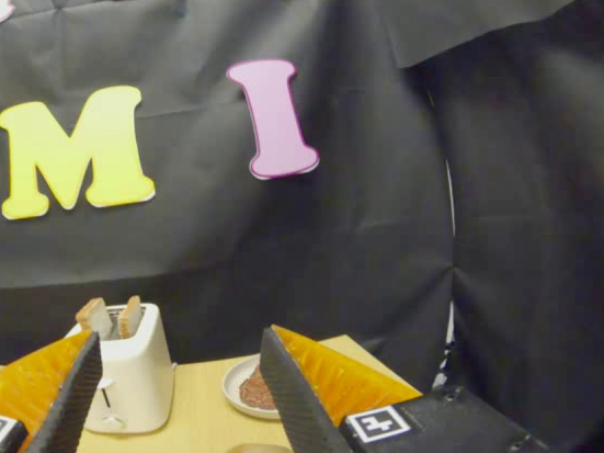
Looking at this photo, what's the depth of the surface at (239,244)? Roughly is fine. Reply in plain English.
The estimated depth of the surface at (239,244) from the camera is 79 centimeters.
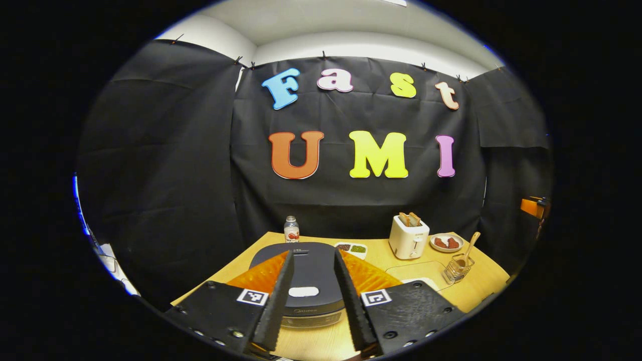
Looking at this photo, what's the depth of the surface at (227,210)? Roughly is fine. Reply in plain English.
The estimated depth of the surface at (227,210) from the camera is 85 centimeters.
